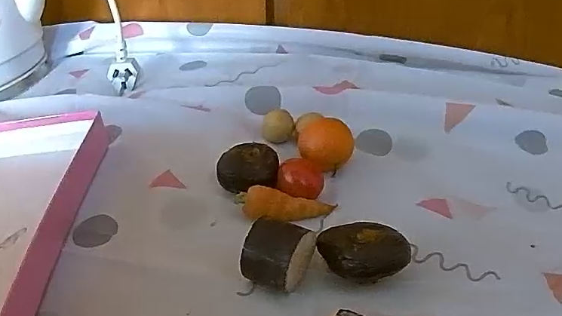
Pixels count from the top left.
Input: To get the dark oval fruit at 360,250 over to the carrot, would it have to go right or left in the image?
Output: left
Input: Is the cut dark cylinder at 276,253 over 0.8 inches across? Write 1 for yes and 0 for no.
Output: 1
Input: Image-space vertical direction needed to move the cut dark cylinder onto the tomato at 301,179: up or down?
Output: up
Input: In this photo, which way must the carrot travel vertically to reach the dark oval fruit at 360,250: up or down?
Output: down
